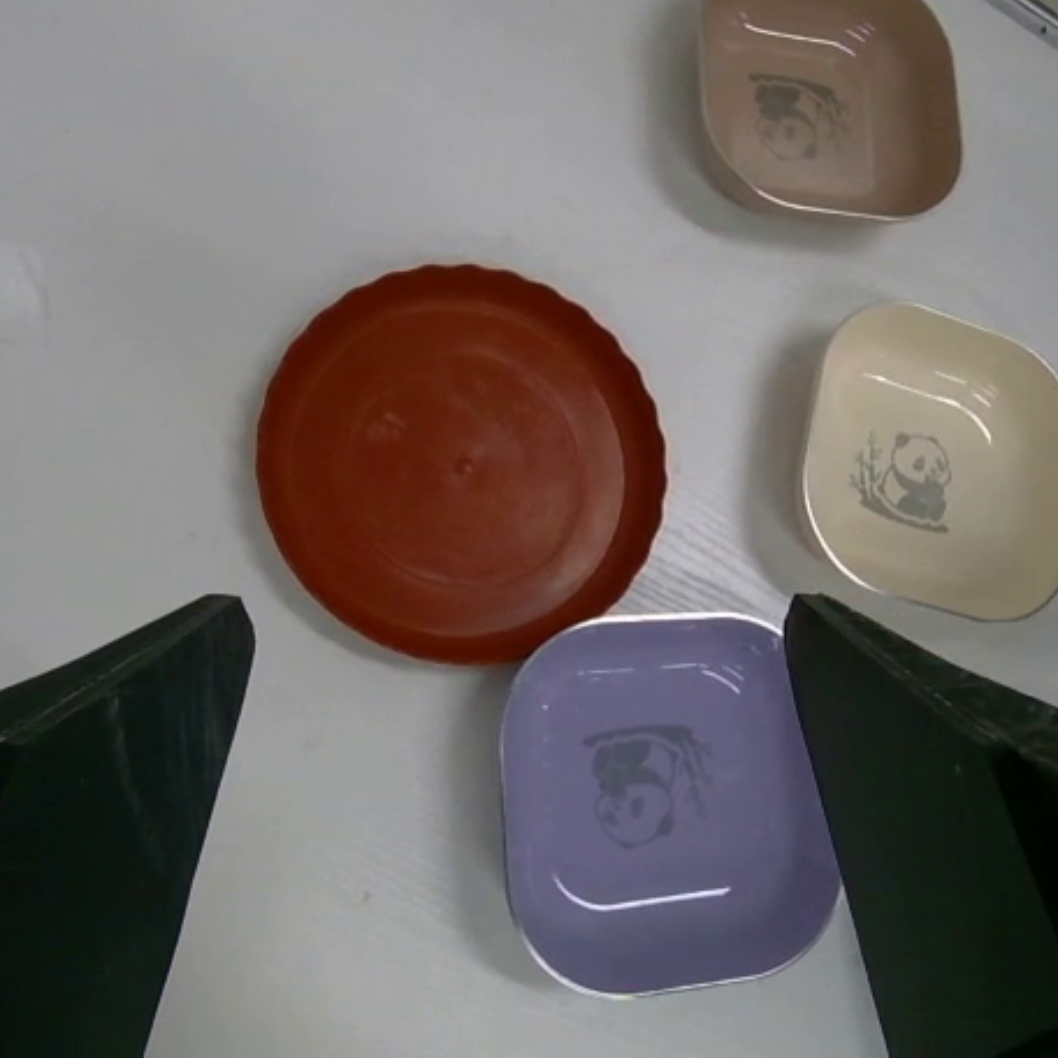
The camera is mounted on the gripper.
Input: Looking at the red-orange plate near 462,453, how wide is it? Tell me briefly.
Output: About 17.3 cm across.
Input: Tell me the distance between the tan-brown plate near 824,59 and the lavender plate near 669,843. Tell me briefly.
Output: About 40.6 cm.
Input: Pick the nearer of the cream panda plate near 943,444 and the red-orange plate near 462,453. Tell me briefly.
Output: The red-orange plate is closer to the camera.
Input: Camera-to-tan-brown plate near 824,59 range? Tell me briefly.
Output: It's roughly 48.1 cm from the lens.
